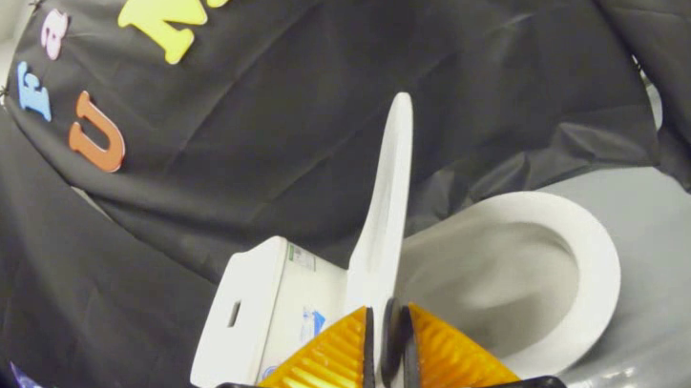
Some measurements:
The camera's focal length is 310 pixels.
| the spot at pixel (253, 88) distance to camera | 84 cm |
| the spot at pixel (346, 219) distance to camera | 121 cm |
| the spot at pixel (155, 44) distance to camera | 71 cm |
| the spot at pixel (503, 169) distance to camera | 95 cm |
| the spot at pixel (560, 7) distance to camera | 47 cm |
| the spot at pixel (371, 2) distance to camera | 65 cm |
